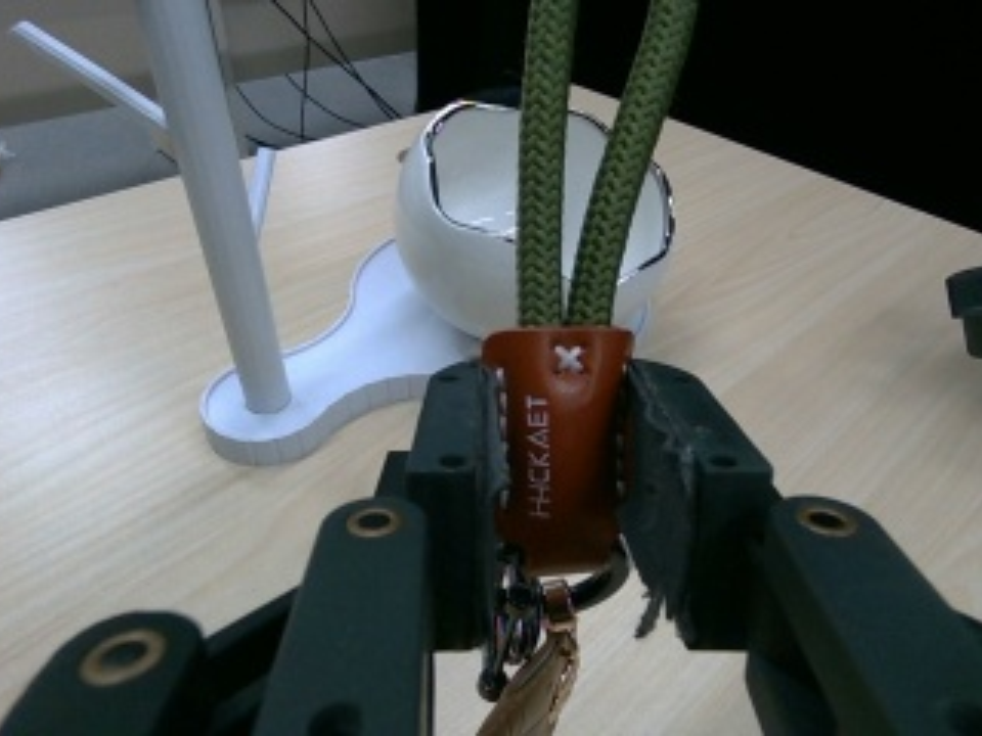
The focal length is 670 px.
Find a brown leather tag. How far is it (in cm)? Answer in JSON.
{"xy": [556, 363], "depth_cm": 9.3}
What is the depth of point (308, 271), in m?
0.406
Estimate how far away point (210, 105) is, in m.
0.208
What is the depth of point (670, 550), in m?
0.080
